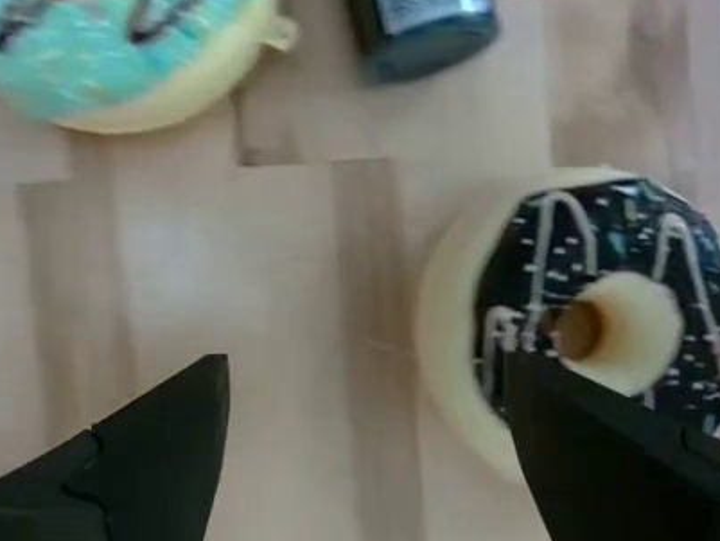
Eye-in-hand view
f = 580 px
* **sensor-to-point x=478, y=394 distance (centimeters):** 13.6
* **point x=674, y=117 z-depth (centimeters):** 17.4
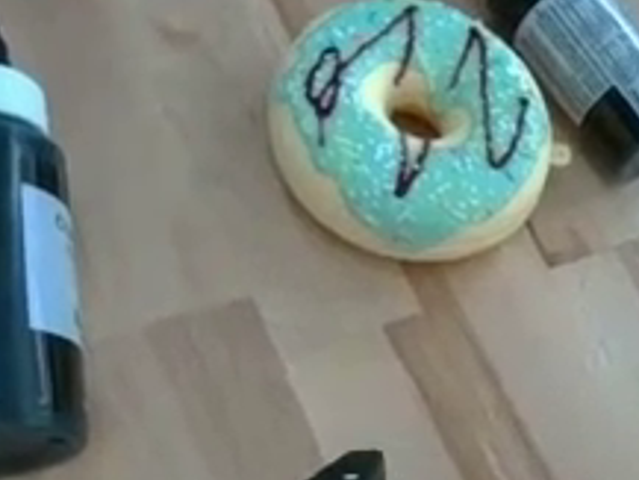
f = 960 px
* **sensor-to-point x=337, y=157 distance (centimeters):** 26.0
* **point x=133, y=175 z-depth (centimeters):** 28.0
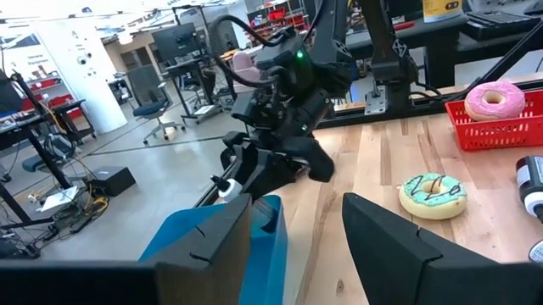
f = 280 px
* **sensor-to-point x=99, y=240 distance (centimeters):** 227.2
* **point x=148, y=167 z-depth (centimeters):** 350.8
